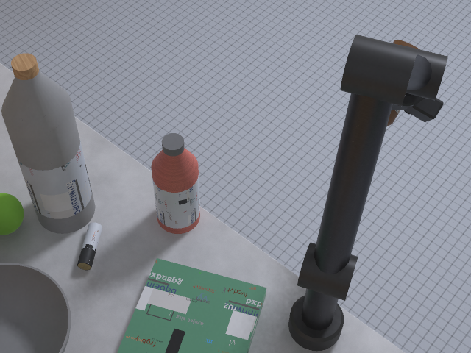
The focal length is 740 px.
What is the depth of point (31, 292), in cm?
101.7
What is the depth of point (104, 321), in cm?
102.3
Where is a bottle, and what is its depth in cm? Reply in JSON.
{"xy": [48, 148], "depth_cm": 95.2}
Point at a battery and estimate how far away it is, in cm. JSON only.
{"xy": [90, 246], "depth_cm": 107.2}
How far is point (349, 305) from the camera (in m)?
2.01
